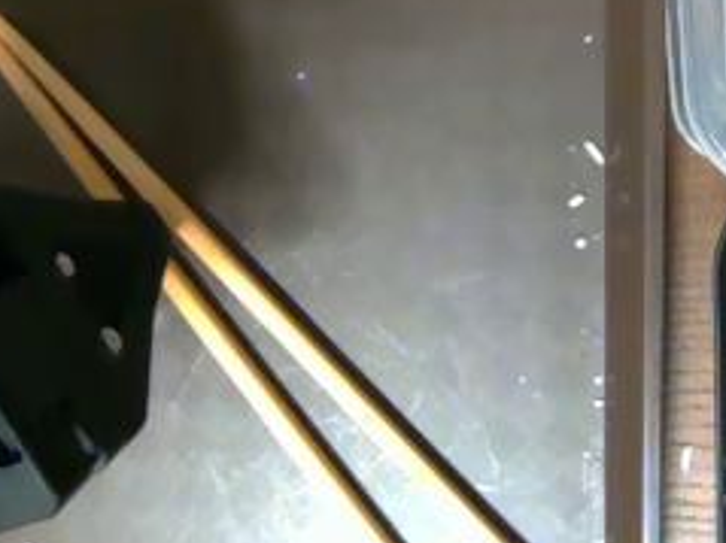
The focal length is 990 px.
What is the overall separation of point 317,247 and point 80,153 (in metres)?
0.081

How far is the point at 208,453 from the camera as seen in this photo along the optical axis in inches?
12.32

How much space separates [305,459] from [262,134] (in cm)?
10.0

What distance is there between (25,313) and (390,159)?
0.372 feet

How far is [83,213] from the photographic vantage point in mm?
242

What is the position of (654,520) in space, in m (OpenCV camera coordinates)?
(0.081, 0.069, 0.281)

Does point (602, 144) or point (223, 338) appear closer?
point (602, 144)

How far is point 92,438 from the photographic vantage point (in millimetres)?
217

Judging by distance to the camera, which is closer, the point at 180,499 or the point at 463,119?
the point at 463,119

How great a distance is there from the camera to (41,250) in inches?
8.82

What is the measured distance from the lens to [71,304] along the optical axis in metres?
0.226

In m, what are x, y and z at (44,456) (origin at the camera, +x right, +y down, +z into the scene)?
(-0.065, 0.038, 0.204)

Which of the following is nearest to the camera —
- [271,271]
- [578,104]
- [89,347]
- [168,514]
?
[89,347]

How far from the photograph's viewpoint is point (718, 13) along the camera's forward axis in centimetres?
24.5

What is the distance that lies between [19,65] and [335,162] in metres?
0.107

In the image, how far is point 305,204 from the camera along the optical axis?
290 millimetres

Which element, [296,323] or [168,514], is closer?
[296,323]

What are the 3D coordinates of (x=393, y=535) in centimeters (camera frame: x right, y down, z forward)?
(0.9, 7.9, 30.2)

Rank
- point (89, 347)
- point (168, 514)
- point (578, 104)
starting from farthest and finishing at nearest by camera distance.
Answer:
point (168, 514) > point (578, 104) > point (89, 347)

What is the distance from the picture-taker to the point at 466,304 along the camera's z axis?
283mm

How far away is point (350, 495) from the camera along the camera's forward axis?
0.994 ft

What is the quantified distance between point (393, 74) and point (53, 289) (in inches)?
4.43

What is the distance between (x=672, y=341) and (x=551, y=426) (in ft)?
0.137
